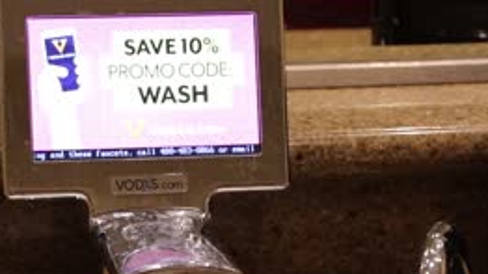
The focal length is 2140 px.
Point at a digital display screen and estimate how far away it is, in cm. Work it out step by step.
Position in the image: (144, 86)
Endpoints: (28, 90), (259, 84)
Span in pixels = √((259 - 28)² + (90 - 84)²) = 231 px
True span ≈ 17.4 cm
Depth = focal length × true span / span in pixels = 2140 × 17.4 / 231 = 161.2 cm
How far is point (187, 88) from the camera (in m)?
1.615
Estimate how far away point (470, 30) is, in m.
2.077
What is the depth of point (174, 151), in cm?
161.2
